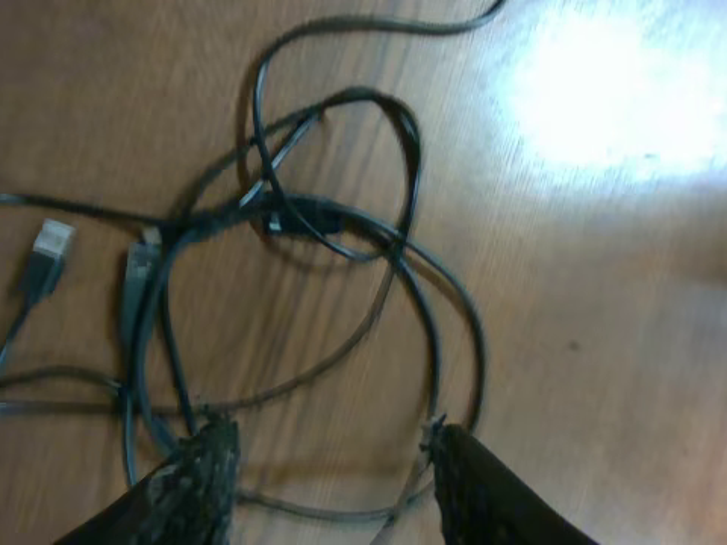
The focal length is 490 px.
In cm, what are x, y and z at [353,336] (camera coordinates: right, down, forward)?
(-0.5, 3.1, 24.0)

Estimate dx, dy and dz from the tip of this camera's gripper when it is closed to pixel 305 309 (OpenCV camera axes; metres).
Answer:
(-0.023, -0.016, 0.138)

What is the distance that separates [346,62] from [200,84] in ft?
0.22

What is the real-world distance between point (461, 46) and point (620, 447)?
0.24 metres

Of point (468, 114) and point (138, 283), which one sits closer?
point (138, 283)

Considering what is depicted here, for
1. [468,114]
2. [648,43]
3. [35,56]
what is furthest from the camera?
[648,43]

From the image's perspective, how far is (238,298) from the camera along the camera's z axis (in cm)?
22.4

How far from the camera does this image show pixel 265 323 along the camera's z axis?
228mm

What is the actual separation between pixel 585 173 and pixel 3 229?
0.915ft

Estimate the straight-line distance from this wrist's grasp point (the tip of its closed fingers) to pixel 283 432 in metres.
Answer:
0.15

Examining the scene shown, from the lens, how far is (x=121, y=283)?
0.692ft

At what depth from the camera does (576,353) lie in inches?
10.78

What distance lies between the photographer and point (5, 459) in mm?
204

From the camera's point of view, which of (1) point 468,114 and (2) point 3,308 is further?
(1) point 468,114

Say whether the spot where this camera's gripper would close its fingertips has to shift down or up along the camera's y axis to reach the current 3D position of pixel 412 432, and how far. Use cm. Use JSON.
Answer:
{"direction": "down", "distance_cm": 4.8}

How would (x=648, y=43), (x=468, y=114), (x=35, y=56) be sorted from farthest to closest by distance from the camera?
(x=648, y=43)
(x=468, y=114)
(x=35, y=56)

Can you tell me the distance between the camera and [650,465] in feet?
0.96

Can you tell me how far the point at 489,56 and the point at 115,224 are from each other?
0.640ft

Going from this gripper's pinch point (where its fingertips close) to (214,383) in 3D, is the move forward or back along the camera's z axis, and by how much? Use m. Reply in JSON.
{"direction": "forward", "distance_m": 0.129}

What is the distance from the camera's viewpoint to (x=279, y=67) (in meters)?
0.22

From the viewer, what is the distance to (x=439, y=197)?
0.807 feet

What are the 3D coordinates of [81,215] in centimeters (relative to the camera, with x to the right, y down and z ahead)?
(-12.1, -2.4, 20.5)

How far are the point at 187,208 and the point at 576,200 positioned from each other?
0.652 feet

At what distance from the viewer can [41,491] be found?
209 mm

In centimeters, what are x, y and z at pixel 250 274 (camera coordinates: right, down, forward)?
(-5.2, 0.1, 22.5)

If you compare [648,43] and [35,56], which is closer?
[35,56]
